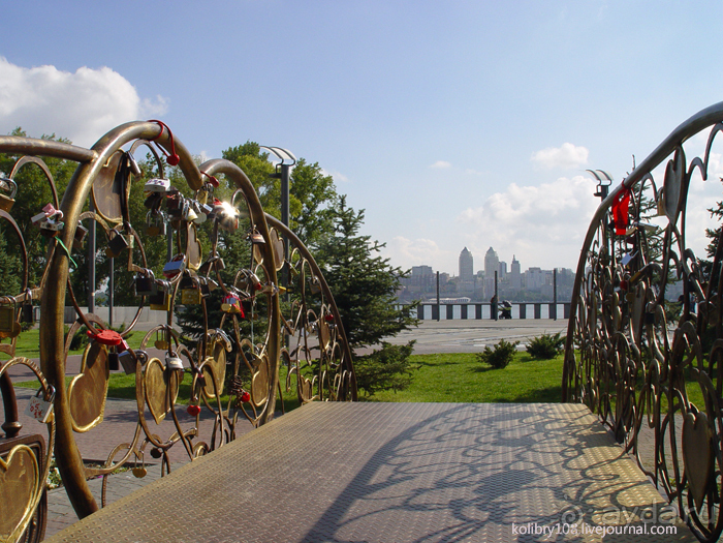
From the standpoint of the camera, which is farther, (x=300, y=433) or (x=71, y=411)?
(x=300, y=433)

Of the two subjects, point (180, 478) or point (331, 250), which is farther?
point (331, 250)

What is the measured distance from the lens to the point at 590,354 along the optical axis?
3.84 m

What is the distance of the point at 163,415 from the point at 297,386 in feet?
5.89

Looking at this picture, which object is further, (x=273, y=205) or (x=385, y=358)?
(x=273, y=205)

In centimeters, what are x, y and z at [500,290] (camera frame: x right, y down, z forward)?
(946, 127, 4059)

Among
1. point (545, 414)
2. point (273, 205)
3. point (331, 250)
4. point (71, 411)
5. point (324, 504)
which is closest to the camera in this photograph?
point (71, 411)

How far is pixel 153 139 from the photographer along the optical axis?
84.1 inches

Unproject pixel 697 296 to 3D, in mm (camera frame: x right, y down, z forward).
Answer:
(1043, 77, 1849)

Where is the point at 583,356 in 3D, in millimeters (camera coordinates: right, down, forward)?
(1518, 580, 4086)

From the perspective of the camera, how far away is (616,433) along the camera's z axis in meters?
3.01

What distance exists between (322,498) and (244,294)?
4.19 feet

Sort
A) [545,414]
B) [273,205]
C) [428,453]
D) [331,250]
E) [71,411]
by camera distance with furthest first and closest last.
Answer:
[273,205] → [331,250] → [545,414] → [428,453] → [71,411]

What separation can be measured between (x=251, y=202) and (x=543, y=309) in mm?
37980

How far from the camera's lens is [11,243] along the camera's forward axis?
2756cm

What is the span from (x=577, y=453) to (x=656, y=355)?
0.66 m

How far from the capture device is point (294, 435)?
3.09 meters

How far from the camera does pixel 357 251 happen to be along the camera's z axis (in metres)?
9.23

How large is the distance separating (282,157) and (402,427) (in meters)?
6.28

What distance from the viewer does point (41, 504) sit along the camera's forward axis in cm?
156

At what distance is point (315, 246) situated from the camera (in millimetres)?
9875

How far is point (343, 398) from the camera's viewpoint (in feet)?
17.0

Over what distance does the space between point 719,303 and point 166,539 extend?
65.5 inches
